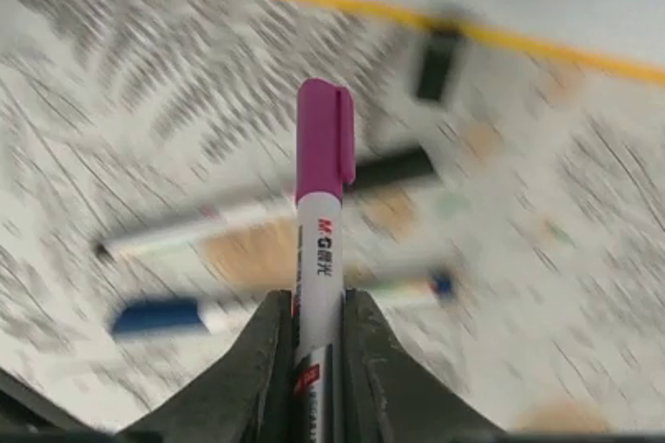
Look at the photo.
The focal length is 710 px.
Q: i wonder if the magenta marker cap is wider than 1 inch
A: no
